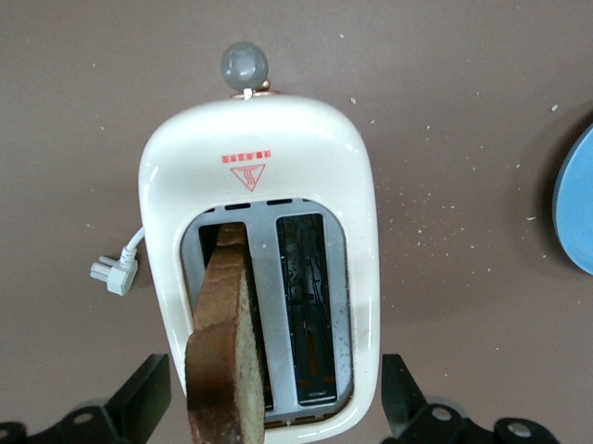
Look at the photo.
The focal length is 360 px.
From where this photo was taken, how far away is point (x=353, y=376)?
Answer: Approximately 0.222 metres
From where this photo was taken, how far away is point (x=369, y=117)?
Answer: Approximately 0.334 metres
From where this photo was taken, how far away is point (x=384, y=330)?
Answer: Approximately 0.407 metres
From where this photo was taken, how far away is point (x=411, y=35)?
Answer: Approximately 0.315 metres
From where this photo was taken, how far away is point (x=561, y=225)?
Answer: Approximately 0.358 metres
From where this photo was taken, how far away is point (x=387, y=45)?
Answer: Approximately 0.316 metres
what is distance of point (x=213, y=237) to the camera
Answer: Approximately 0.212 metres
